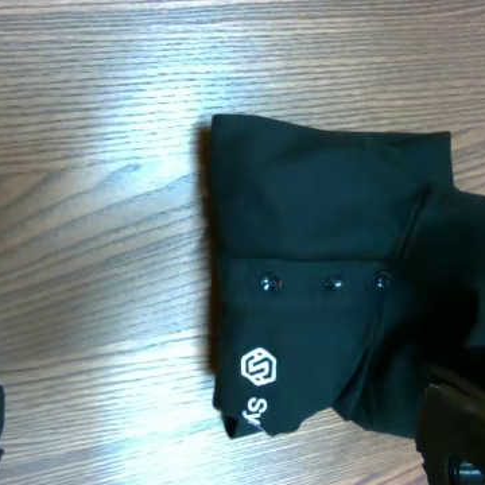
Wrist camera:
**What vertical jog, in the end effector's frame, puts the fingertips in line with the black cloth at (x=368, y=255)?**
down: 2.3 inches

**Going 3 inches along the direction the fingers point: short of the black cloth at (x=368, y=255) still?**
yes

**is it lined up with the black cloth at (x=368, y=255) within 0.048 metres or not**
no

